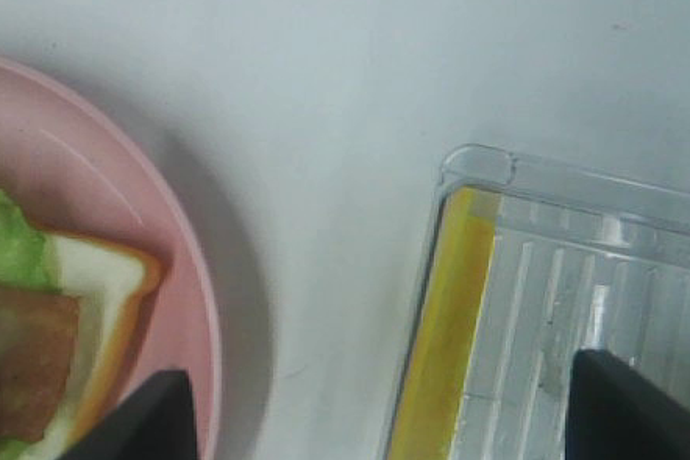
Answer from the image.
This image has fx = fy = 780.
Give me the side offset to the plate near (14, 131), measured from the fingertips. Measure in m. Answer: Left: 0.113 m
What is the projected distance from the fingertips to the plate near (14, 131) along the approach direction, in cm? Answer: Around 15.3 cm
